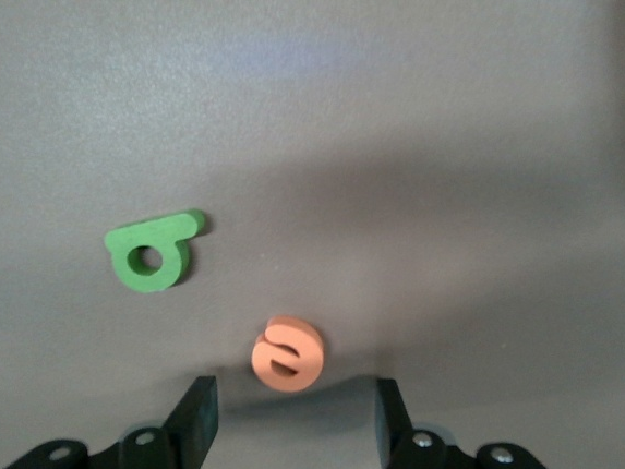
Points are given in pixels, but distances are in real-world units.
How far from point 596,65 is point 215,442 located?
0.620 ft

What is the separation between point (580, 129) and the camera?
0.434 feet

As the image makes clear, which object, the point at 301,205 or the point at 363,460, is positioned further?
the point at 363,460

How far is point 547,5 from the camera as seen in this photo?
0.125 meters

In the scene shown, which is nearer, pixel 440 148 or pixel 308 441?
pixel 440 148

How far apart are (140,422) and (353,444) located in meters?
0.085

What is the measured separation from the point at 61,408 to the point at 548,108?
0.208 metres

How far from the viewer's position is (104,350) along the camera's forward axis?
0.160 meters

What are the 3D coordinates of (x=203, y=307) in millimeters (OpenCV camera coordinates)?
(-39, 26, 154)

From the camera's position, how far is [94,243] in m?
0.151

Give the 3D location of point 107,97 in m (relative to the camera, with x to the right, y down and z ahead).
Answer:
(-0.066, -0.044, 0.139)

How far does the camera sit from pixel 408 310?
5.88 inches

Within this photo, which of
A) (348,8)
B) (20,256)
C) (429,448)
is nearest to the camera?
(429,448)

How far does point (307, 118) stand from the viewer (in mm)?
137

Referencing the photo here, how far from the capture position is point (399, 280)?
5.80 inches

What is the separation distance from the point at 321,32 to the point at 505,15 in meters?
0.056

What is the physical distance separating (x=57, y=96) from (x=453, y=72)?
0.127m

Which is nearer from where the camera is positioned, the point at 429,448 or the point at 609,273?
the point at 429,448

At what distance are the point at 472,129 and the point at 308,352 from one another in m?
0.093

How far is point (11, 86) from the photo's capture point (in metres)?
0.140

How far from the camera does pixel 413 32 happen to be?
5.10 inches

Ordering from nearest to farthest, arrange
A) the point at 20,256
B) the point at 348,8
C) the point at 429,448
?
the point at 429,448 → the point at 348,8 → the point at 20,256

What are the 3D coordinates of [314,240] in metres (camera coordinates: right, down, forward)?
(0.001, 0.002, 0.146)
